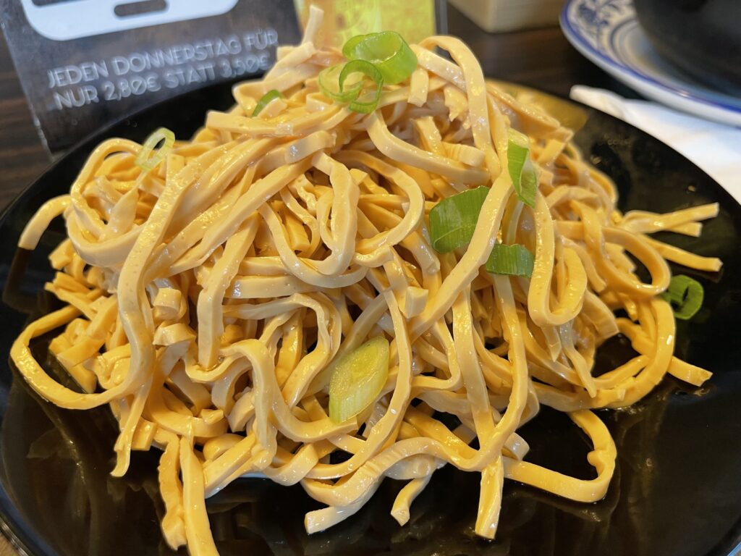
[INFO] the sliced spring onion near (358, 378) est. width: 0.013 m
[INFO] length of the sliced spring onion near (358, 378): 0.022 m
